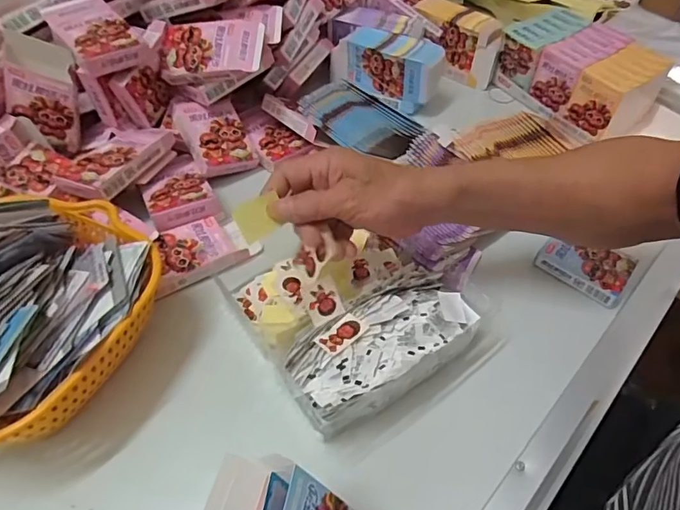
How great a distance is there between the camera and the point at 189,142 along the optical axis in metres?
0.585

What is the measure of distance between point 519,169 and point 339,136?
10.10 inches

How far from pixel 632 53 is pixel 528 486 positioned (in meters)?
0.619

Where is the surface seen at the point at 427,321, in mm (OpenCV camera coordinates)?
(77, 57, 410)

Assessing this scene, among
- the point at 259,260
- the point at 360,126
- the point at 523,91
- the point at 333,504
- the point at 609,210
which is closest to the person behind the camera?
the point at 333,504

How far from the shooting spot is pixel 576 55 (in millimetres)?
637

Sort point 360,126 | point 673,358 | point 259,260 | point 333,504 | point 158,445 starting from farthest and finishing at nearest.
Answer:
point 673,358 → point 360,126 → point 259,260 → point 158,445 → point 333,504

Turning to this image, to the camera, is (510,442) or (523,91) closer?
(510,442)

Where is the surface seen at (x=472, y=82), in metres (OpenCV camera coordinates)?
(0.219, -0.283, 0.762)

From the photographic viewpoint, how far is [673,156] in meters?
0.356

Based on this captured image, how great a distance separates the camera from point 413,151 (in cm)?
57.0

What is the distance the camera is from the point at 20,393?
1.197ft

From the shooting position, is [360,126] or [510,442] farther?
[360,126]

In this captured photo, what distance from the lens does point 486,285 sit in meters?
0.489

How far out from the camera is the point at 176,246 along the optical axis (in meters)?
0.505

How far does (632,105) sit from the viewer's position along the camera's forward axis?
70.5 centimetres

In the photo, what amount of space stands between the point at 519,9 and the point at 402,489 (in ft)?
2.897

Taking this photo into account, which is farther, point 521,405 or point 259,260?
point 259,260

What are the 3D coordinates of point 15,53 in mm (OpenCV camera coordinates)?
(-331, -209, 533)

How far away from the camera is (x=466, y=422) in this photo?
40.5 cm

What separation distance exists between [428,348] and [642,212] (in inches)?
8.19

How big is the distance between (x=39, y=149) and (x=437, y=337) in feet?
1.545

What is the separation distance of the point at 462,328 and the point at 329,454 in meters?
0.152
